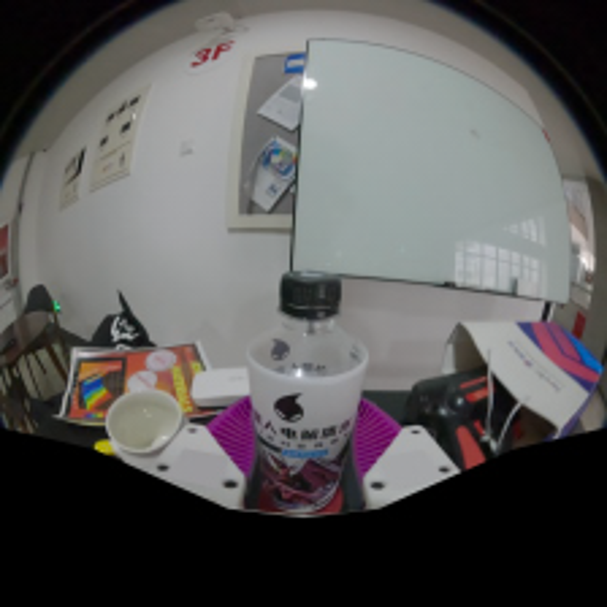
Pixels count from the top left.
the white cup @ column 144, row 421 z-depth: 0.18 metres.
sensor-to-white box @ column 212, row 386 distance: 0.28 metres.
